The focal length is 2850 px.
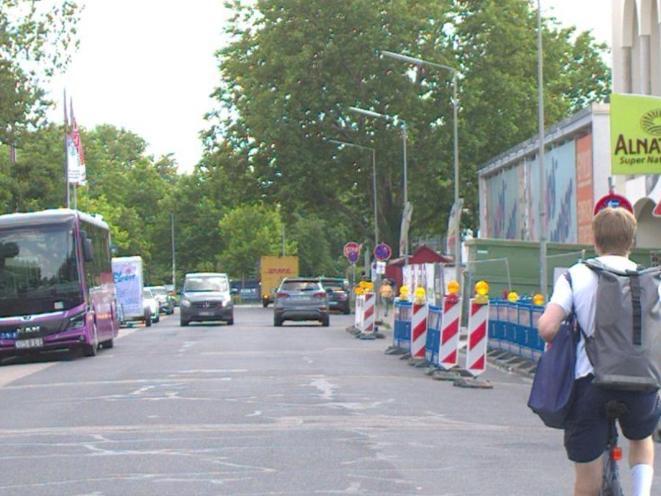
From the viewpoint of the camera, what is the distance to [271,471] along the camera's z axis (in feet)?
76.3

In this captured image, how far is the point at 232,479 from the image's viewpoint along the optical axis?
2220 cm

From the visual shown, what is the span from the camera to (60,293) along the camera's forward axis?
6099 cm

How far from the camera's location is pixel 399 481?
872 inches

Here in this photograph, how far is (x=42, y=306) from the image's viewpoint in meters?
60.8
